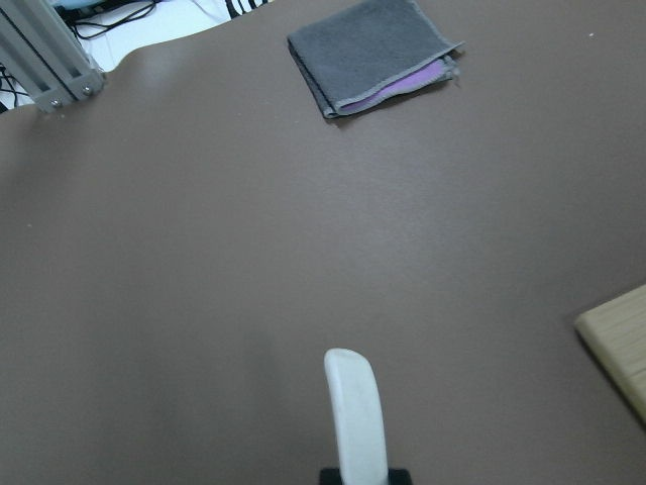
Q: How far off is pixel x=27, y=332 from whoever took this picture?
A: 35.5cm
Q: What is the distance between the camera and pixel x=359, y=21?
A: 44.7cm
Q: I need the actual distance from pixel x=27, y=332 to pixel x=559, y=225, not the on-screen one.
A: 40.0cm
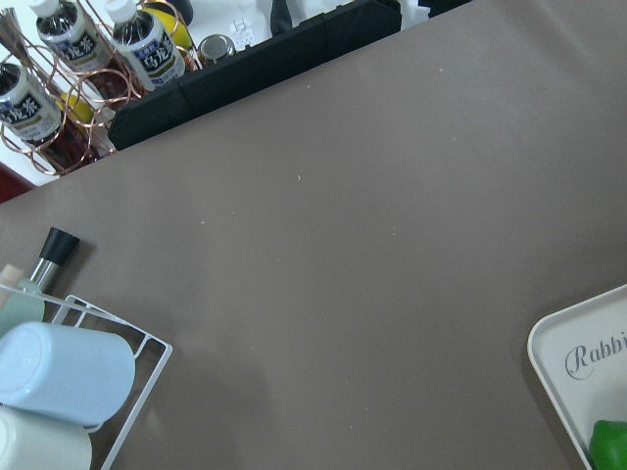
Q: How far off is pixel x=297, y=218 from whoever took this picture?
A: 50.4cm
Q: What is the distance between the camera and pixel x=467, y=182?
A: 49.8cm
Q: I need the actual distance from pixel x=297, y=218 to pixel x=195, y=159, not the on-screen one.
A: 14.8cm
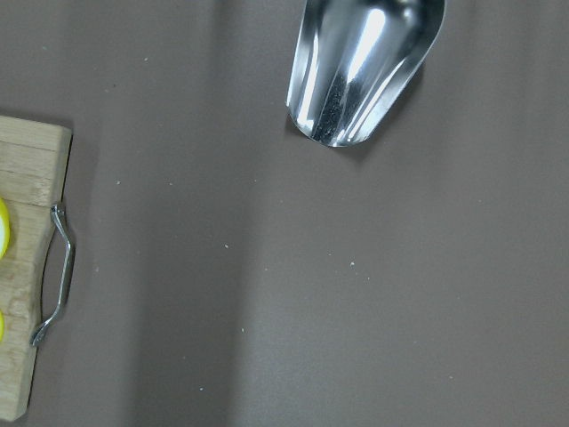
Q: How far off is pixel x=124, y=365 from whoever took this picture?
A: 34.2cm
Q: What is the distance between the camera and pixel x=494, y=91?
A: 33.0cm
Q: I need the actual distance from pixel x=402, y=212 to pixel x=124, y=365, not the on-screen one.
A: 26.2cm
